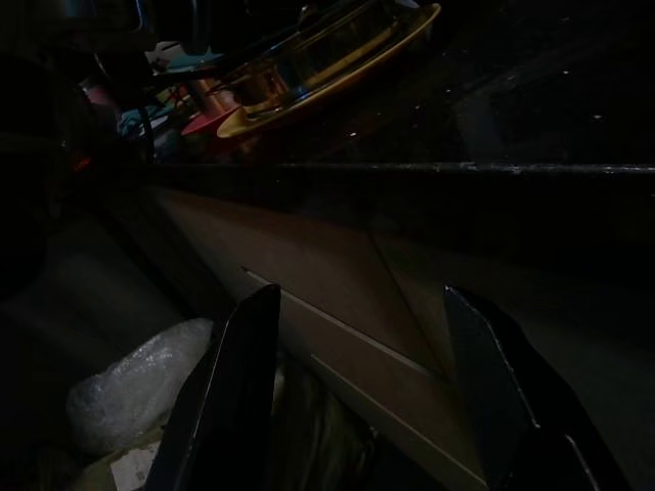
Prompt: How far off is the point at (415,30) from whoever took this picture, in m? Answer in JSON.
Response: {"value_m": 0.295}

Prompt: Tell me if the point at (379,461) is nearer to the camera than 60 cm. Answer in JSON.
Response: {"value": false}

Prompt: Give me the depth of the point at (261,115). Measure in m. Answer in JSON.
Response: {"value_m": 0.327}

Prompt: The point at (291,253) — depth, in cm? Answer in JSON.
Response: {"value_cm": 44.1}

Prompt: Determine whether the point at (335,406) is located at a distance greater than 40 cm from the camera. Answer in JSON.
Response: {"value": true}

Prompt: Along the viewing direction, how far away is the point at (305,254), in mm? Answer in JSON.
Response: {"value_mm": 404}

